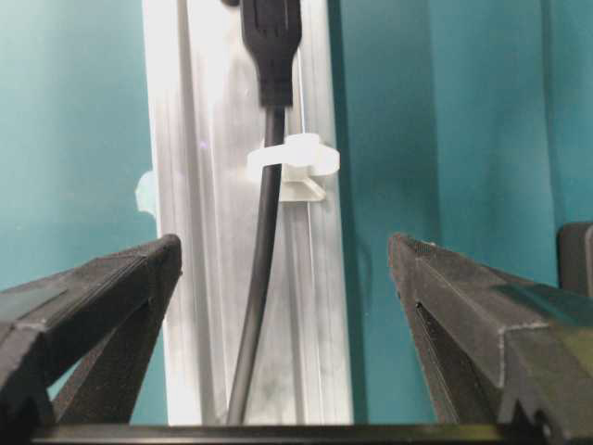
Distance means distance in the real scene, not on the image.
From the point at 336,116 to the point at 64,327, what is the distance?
0.161m

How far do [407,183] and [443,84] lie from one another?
0.133 ft

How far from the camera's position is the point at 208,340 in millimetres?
207

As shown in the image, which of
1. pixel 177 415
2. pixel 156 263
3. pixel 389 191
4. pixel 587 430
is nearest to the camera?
pixel 587 430

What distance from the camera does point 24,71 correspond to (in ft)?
0.720

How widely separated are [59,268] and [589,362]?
0.189m

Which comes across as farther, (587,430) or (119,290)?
(119,290)

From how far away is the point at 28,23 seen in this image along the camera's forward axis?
220mm

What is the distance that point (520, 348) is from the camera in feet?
0.263

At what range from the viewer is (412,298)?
0.438 ft

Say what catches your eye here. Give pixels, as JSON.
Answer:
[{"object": "ring", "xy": [295, 158]}]

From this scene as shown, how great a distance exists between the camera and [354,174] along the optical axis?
22.9 centimetres

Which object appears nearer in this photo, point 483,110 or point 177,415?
point 177,415

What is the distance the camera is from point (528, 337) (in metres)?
0.082

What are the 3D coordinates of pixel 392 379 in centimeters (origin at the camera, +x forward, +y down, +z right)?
(22.8, 5.6, 3.8)

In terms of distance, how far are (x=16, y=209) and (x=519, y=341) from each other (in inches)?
7.52

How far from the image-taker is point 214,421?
0.205 metres

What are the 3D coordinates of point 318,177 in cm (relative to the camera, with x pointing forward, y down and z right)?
(19.9, -1.8, 0.8)
